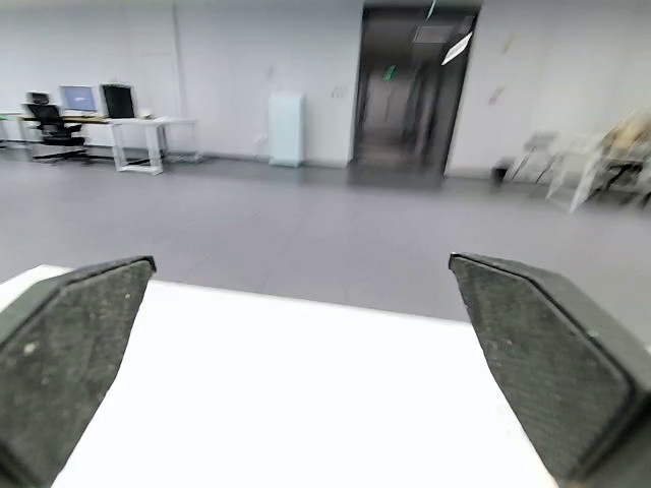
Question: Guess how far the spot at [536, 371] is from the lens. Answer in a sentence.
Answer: The distance between the lens and the spot at [536, 371] is 6.8 cm.

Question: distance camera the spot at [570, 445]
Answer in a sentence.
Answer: From the viewpoint of this photo, the spot at [570, 445] is 6.2 cm away.

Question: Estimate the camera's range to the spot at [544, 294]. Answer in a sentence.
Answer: Judging by eye, the spot at [544, 294] is 6.6 cm from the camera.

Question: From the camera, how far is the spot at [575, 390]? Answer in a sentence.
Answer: The distance from the camera to the spot at [575, 390] is 6.0 cm.

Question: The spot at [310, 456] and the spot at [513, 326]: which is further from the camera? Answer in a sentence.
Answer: In this photo, of the spot at [310, 456] and the spot at [513, 326], the more distant one is the spot at [310, 456].

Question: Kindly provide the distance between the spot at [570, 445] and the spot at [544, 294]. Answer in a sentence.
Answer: The distance from the spot at [570, 445] to the spot at [544, 294] is 3.1 cm.

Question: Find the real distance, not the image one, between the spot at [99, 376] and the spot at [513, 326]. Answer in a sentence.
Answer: The direct distance between the spot at [99, 376] and the spot at [513, 326] works out to 10.2 cm.

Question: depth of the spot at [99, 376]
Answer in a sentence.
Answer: Looking through the camera, the spot at [99, 376] is about 7.7 cm away.

